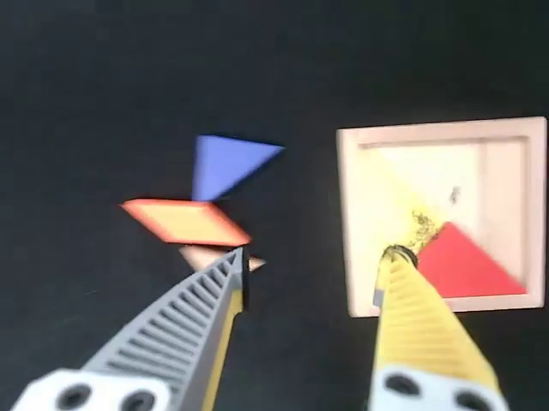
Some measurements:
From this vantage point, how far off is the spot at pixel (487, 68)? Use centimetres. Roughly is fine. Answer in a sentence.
Looking through the camera, the spot at pixel (487, 68) is about 23 cm away.
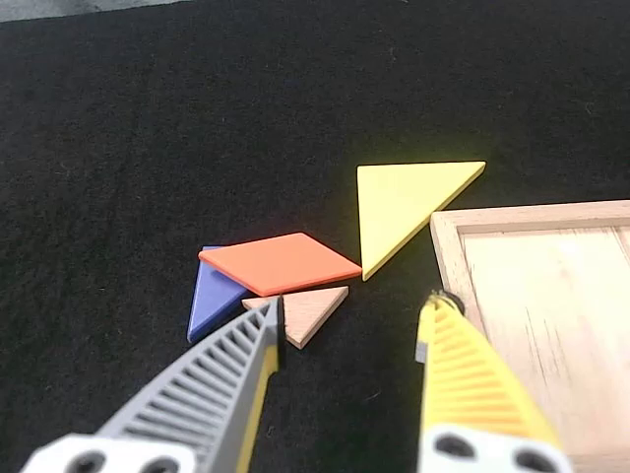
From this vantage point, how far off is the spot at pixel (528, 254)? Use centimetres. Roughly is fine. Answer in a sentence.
Looking through the camera, the spot at pixel (528, 254) is about 20 cm away.
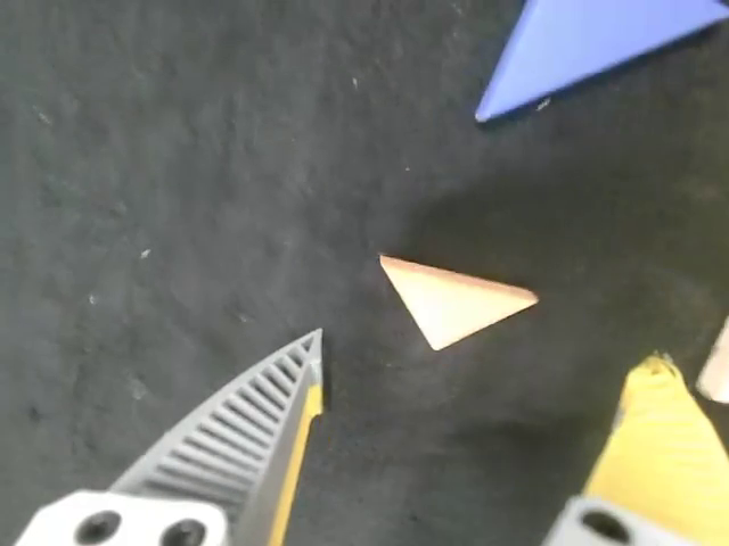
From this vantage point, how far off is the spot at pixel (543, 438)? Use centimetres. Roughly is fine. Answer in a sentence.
Looking through the camera, the spot at pixel (543, 438) is about 18 cm away.
